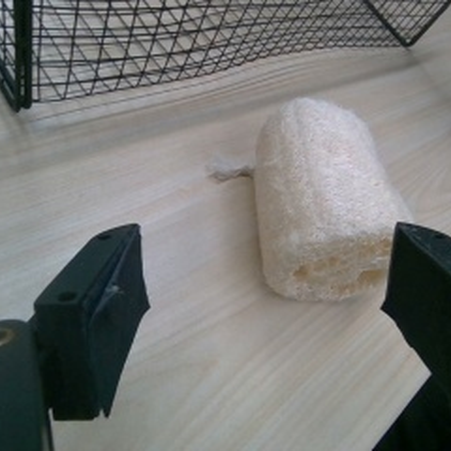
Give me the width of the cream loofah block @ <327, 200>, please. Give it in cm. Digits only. 5.7
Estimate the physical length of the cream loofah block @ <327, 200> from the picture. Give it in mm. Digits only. 92
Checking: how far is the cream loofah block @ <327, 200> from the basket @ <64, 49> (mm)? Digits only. 162
